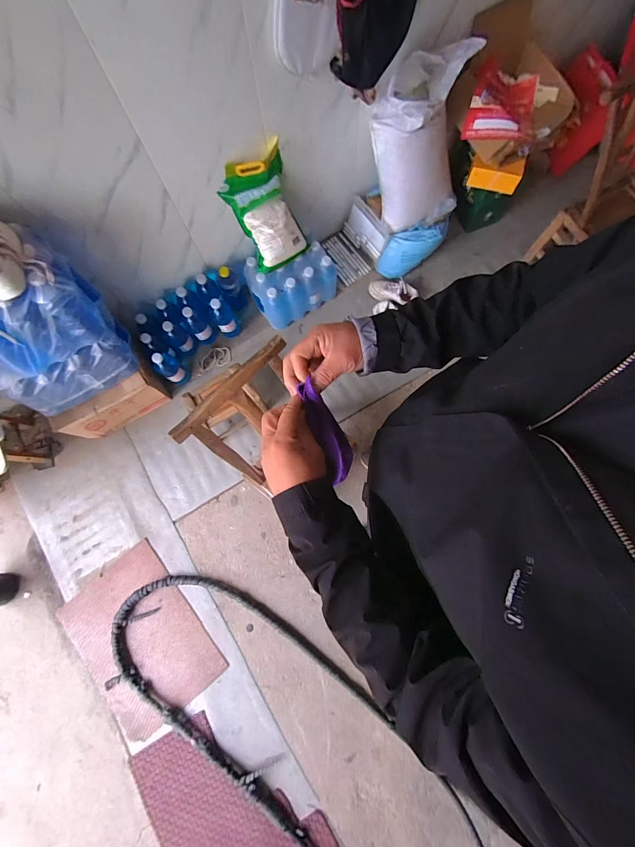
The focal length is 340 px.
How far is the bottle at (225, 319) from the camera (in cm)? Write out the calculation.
Edge pixels: (212, 298), (236, 336)
Real span ≈ 21.9 cm
Span in pixels = sqrt((236 - 212)^2 + (336 - 298)^2) = 45 px
Depth = focal length * real span / span in pixels = 340 * 21.9 / 45 = 165.5 cm
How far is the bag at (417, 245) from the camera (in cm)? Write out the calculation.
Edge pixels: (376, 271), (448, 217)
Real span ≈ 44.4 cm
Span in pixels = sqrt((448 - 376)^2 + (271 - 217)^2) = 90 px
Depth = focal length * real span / span in pixels = 340 * 44.4 / 90 = 167.7 cm
